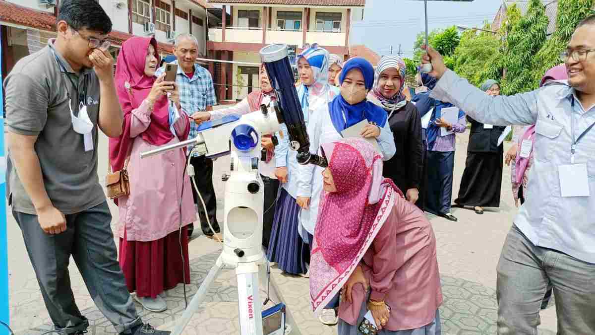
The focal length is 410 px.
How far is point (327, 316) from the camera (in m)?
2.707
